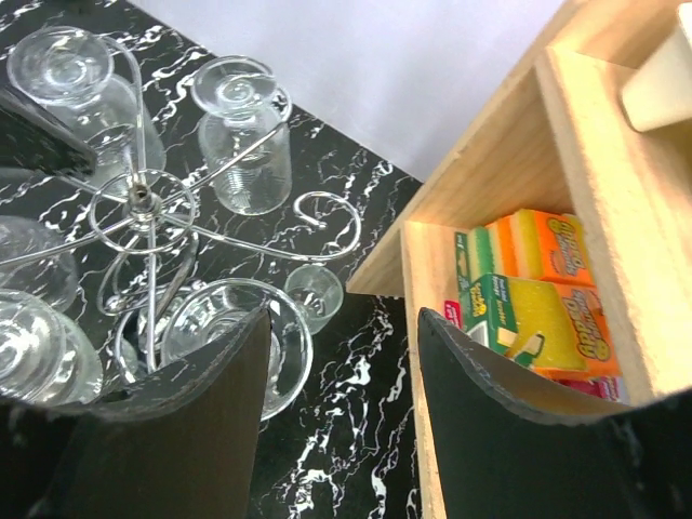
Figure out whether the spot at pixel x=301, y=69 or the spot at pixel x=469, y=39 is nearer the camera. The spot at pixel x=469, y=39 is the nearer one.
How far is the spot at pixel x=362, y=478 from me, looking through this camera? Maybe 0.524 meters.
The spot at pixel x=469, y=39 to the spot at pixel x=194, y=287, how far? approx 0.474 meters
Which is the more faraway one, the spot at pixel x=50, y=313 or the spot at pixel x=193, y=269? Probably the spot at pixel x=193, y=269.
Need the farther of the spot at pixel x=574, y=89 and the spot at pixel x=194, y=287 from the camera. The spot at pixel x=194, y=287 is farther.
